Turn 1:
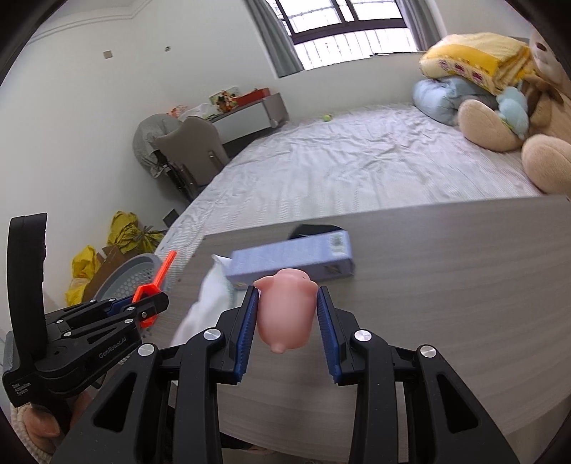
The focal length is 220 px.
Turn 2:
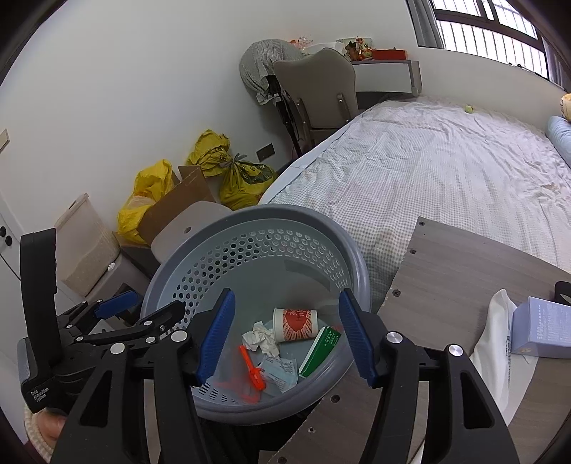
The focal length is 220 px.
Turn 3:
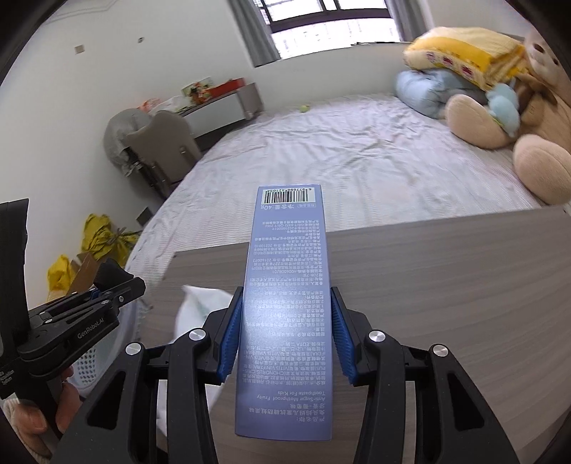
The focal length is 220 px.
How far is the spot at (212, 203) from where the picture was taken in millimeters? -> The spot at (212, 203) appears at a camera distance of 653 mm.
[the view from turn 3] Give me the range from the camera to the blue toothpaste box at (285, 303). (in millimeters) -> The image puts the blue toothpaste box at (285, 303) at a depth of 104 mm.
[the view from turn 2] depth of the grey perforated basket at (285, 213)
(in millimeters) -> The distance from the camera to the grey perforated basket at (285, 213) is 285 mm.
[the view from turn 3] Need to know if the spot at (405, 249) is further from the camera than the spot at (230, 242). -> no
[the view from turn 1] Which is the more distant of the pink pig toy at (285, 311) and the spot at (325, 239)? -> In terms of distance to the camera, between the pink pig toy at (285, 311) and the spot at (325, 239) the larger belongs to the spot at (325, 239).
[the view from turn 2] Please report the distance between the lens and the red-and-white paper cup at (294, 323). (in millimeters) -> The range from the camera to the red-and-white paper cup at (294, 323) is 379 mm.
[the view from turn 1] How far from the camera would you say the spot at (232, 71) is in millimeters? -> The estimated depth of the spot at (232, 71) from the camera is 1345 mm.
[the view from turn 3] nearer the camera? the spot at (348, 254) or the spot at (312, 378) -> Between the spot at (348, 254) and the spot at (312, 378), the one that comes first in depth is the spot at (312, 378).
